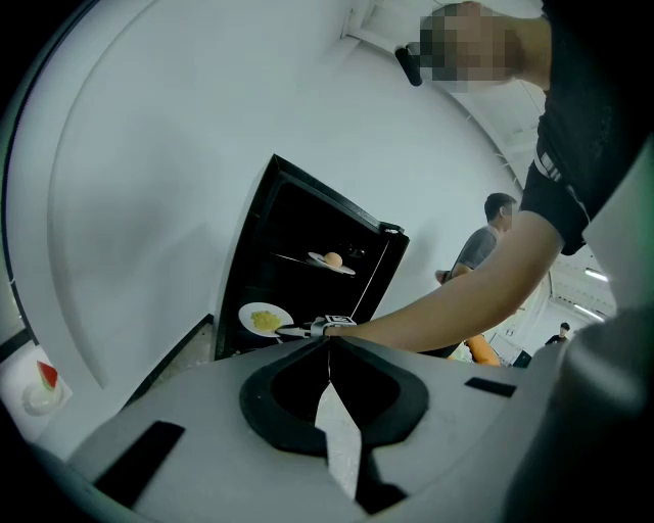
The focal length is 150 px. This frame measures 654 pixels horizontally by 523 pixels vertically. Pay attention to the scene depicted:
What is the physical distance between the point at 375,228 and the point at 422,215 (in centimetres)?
93.9

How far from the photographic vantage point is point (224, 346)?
0.29 meters

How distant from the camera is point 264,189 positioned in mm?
237

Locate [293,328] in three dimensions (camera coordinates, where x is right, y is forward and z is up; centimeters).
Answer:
(-7.9, 34.2, -16.0)

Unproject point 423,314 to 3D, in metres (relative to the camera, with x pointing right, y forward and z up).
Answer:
(0.160, 0.225, -0.089)

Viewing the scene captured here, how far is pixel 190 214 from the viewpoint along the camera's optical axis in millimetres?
555

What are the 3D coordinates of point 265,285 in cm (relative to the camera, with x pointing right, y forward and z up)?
(-24.8, 58.7, -10.0)

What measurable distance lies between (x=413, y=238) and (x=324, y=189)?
1070 millimetres

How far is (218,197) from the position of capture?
658mm

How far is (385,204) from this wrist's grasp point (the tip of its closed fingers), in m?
1.04

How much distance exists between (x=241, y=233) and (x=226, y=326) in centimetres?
20.6

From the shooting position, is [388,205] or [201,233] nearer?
[201,233]

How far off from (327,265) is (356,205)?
17.4 centimetres

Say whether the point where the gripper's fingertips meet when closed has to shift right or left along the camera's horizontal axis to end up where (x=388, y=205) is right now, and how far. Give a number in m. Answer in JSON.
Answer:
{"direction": "right", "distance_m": 0.413}

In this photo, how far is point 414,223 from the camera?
1.08 metres

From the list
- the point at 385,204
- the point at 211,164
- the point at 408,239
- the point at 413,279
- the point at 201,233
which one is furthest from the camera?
the point at 413,279

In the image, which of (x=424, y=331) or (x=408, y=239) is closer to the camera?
(x=424, y=331)

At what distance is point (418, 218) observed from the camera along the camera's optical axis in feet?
3.52

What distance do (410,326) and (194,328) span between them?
1258 mm

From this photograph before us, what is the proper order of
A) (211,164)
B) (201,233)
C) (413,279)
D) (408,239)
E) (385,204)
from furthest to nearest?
(413,279), (385,204), (201,233), (211,164), (408,239)

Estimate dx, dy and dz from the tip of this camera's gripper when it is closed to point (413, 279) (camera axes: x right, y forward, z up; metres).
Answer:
(0.748, 1.140, -0.113)

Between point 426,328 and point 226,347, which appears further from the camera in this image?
point 226,347

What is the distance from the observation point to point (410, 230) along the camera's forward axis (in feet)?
3.57

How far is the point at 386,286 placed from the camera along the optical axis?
442 mm

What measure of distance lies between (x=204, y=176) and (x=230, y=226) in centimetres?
31.0

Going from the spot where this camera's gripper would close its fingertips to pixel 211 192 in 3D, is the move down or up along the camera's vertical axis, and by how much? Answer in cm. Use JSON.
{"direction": "up", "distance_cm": 38.2}

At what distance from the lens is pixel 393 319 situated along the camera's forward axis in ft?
0.83
